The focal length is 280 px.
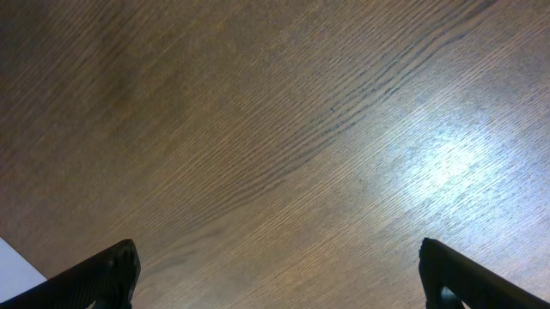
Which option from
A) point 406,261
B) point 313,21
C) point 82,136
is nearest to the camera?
point 313,21

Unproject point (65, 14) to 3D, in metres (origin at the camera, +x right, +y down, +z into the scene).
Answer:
(-0.163, -0.110, 0.218)

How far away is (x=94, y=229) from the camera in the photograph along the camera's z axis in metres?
0.268

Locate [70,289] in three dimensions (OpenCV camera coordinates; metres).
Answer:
(-0.050, 0.034, 0.068)

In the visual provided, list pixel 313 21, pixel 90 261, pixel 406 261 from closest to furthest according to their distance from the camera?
pixel 90 261 → pixel 313 21 → pixel 406 261

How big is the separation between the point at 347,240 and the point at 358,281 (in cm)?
5.0

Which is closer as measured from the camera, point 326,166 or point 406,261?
point 326,166

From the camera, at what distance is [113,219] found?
0.871 feet

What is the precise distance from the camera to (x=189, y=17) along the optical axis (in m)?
0.219

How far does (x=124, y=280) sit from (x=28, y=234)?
26.4cm

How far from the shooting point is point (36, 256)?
0.276 meters

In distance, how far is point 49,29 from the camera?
8.69 inches

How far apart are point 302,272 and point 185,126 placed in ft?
0.602

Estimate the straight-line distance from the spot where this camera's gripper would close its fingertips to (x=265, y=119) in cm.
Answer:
15.9

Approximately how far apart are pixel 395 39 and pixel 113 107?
9.52 inches

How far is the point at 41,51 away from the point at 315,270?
0.313 metres

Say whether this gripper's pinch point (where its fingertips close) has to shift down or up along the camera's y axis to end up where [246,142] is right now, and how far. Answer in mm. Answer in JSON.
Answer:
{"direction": "up", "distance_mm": 44}

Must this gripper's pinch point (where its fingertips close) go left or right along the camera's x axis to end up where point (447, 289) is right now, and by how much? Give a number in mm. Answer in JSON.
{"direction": "right", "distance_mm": 48}

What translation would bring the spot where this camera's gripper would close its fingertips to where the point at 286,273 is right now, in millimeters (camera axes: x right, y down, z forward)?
(15, 87, 188)

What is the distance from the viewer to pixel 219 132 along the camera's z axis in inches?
9.59

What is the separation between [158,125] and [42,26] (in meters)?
0.116

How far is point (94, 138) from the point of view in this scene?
244 mm

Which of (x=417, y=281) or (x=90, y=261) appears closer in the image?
(x=90, y=261)

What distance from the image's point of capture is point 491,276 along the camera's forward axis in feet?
0.225

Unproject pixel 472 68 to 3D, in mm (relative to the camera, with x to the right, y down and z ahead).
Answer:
(166, -71, 230)

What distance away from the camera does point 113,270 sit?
8.4 cm

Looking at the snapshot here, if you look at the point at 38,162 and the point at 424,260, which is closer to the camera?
the point at 424,260
